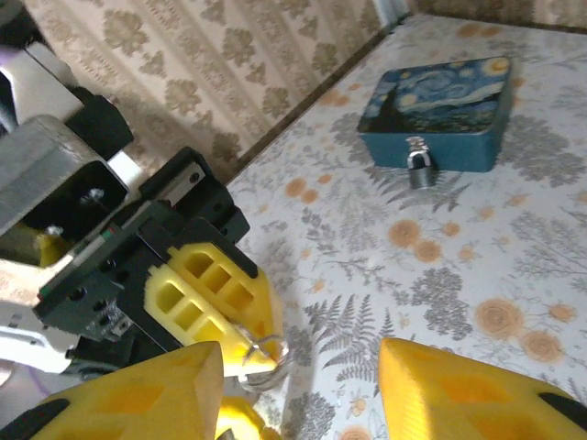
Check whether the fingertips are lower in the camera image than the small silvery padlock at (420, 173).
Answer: Yep.
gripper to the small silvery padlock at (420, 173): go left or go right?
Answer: Right.
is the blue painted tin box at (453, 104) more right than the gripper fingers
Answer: Yep.
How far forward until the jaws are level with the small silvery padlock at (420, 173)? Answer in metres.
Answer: 0.381 m.
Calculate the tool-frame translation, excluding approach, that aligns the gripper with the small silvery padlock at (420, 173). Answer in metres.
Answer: Right 0.165 m; down 0.072 m.
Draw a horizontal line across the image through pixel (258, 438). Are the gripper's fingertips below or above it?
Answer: Above.
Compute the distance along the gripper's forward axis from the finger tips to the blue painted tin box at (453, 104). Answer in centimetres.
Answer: 38.6 cm.
